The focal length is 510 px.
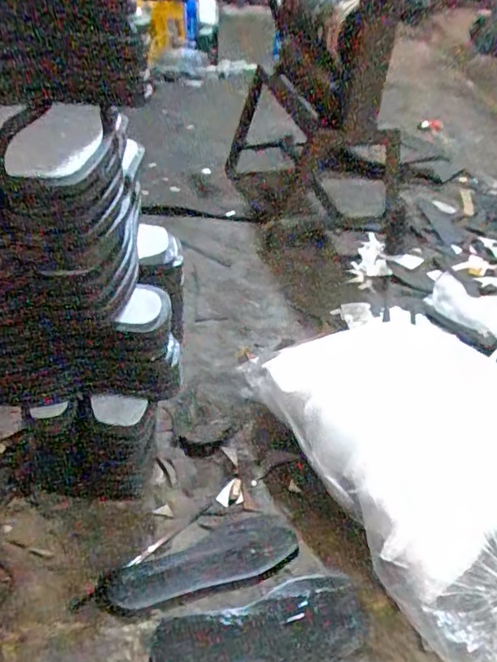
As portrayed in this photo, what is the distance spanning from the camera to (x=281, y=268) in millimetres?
1067

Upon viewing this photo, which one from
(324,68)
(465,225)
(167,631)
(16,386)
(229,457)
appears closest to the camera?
(167,631)

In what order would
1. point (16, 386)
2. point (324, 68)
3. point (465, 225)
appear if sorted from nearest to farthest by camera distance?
point (16, 386), point (324, 68), point (465, 225)

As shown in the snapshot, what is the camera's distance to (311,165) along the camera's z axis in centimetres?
120.9

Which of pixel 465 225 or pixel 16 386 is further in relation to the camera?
pixel 465 225

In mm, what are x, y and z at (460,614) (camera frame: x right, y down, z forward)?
(196, 261, 473)

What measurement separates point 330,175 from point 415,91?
0.609m

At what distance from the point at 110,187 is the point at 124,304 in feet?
0.407

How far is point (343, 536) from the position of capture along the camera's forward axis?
615 mm

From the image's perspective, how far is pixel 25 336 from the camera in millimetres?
525

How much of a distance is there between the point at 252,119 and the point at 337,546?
1.035 metres

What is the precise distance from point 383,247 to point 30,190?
34.52 inches

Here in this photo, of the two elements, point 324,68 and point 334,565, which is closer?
point 334,565

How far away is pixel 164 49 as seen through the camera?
1631mm

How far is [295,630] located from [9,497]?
398 millimetres

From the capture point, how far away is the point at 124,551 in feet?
2.033

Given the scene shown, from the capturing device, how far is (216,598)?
567 mm

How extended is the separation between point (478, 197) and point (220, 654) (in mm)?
1235

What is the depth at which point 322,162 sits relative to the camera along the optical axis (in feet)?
3.946

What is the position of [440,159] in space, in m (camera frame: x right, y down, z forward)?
(0.557, -0.498, 1.492)

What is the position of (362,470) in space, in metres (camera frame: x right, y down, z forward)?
(0.133, 0.164, 0.599)

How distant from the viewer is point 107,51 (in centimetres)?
40.3

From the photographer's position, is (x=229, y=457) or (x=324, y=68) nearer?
(x=229, y=457)
